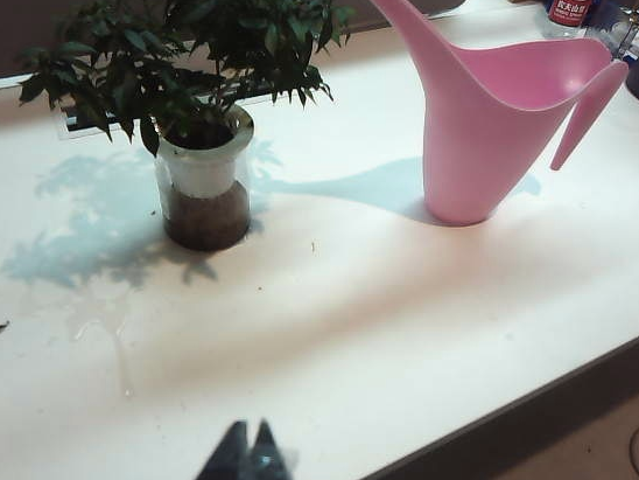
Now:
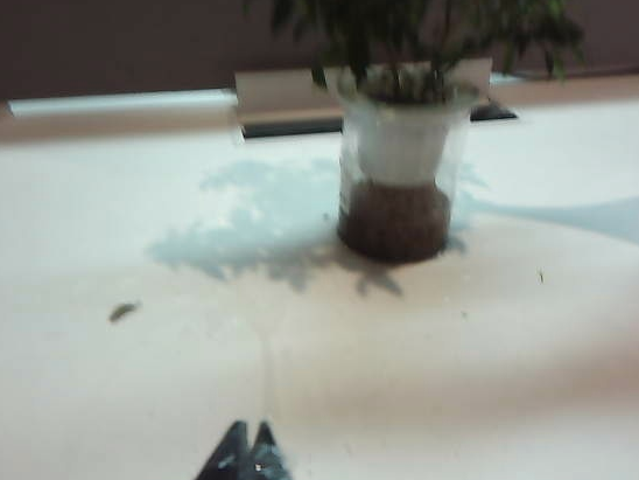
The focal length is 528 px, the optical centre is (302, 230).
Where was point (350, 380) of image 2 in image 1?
[182, 355]
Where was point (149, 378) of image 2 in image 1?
[32, 384]
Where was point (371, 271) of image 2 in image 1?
[193, 261]
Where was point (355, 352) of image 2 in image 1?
[184, 333]
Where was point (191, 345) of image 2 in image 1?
[59, 351]
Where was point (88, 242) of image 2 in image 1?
out of view
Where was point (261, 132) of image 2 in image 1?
[84, 122]
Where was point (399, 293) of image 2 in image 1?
[214, 278]
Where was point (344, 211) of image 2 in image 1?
[166, 217]
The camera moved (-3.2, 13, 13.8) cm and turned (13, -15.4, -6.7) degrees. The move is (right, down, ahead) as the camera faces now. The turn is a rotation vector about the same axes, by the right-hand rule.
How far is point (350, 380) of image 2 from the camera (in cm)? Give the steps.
Same point in image 1: (182, 355)
Lens distortion: small
With the camera's turn undone = (182, 355) rotated by (-13, 15.4, 6.7) degrees = (301, 478)
Parallax in y = 478 − 380 = 98 px
Pixels from centre = 478 − 230 = 248 px
Depth = (focal length × move down − pixels from centre × move ahead) / parallax = (528 × 13 − 248 × 13.8) / 98 = (6864 − 3422.4) / 98 = 3441.6 / 98 = 35.1 cm
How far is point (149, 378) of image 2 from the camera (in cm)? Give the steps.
Same point in image 1: (32, 384)
Lens distortion: small
With the camera's turn undone = (32, 384) rotated by (-13, 15.4, 6.7) degrees = (156, 477)
Parallax in y = 477 − 378 = 99 px
Pixels from centre = 477 − 230 = 247 px
Depth = (focal length × move down − pixels from centre × move ahead) / parallax = (528 × 13 − 247 × 13.8) / 99 = (6864 − 3408.6) / 99 = 3455.4 / 99 = 34.9 cm
